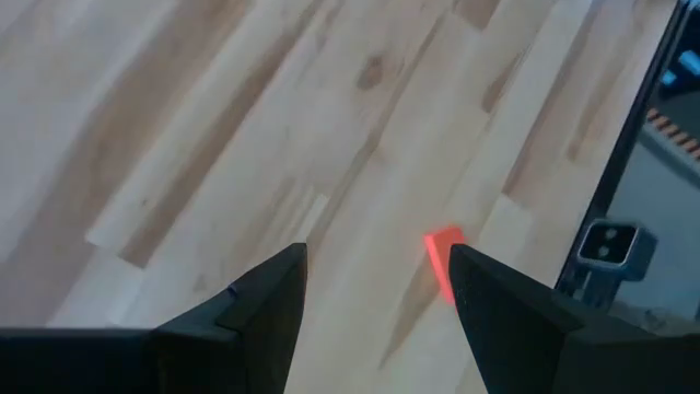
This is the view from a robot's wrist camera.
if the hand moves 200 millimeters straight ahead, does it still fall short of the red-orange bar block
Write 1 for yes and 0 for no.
0
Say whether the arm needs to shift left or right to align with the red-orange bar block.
right
